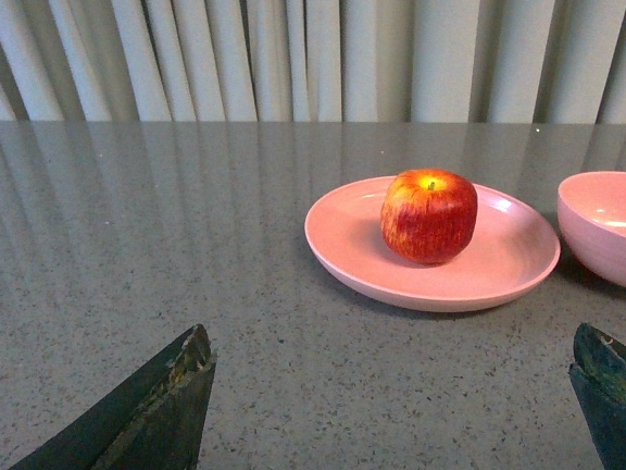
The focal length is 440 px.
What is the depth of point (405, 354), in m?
0.26
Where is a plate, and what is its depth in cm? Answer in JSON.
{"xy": [347, 243], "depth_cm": 35.5}
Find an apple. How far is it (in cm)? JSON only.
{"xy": [428, 215], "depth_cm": 29.4}
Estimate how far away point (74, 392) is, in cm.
23.1
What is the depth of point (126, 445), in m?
0.07
